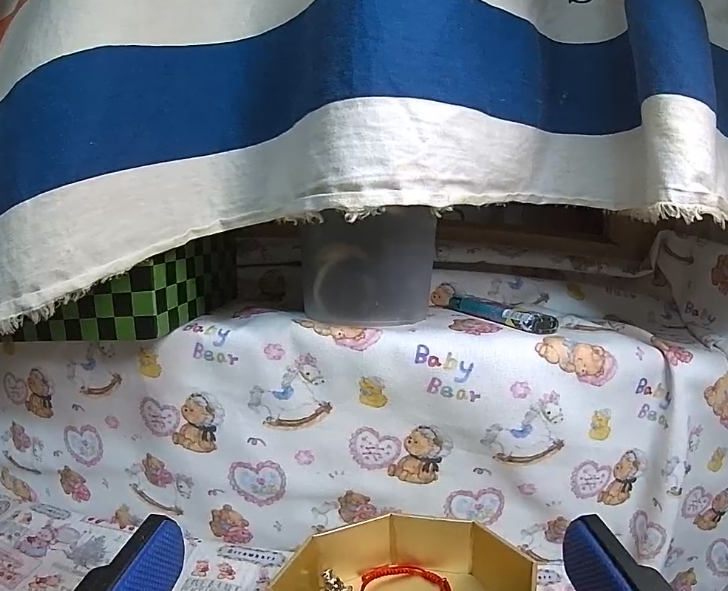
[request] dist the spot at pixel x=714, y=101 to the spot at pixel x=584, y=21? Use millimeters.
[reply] Looks like 113 mm.
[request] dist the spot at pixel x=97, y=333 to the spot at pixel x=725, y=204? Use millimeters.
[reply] Looks like 323 mm.
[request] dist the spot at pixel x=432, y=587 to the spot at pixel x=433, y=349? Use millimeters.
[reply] Looks like 133 mm.
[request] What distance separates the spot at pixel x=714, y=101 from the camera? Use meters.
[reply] I'd say 0.147 m.
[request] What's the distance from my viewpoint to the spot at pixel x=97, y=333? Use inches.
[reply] Around 8.7 in.
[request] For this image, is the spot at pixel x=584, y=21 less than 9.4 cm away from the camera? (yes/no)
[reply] no
